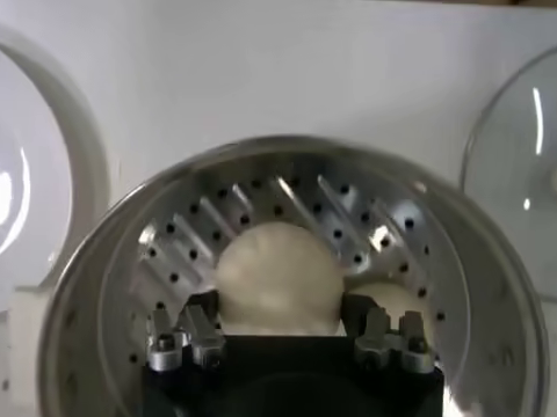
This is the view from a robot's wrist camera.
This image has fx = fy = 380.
What's the as-the-crow-flies distance from the cream-white baozi at (280, 275) to the surface at (267, 129)?

It's about 22.3 centimetres.

What depth would a depth sensor at the camera report for the cream-white baozi at (280, 275)?

That's 22.0 centimetres.

Estimate depth: the surface at (143, 323).

It's about 28.7 centimetres away.

What is the direct line distance between the surface at (334, 21) and the surface at (470, 327)?

Roughly 31.3 centimetres in a straight line.

Which one is more distant from the lens: the surface at (334, 21) or the surface at (470, 327)?

I think the surface at (334, 21).

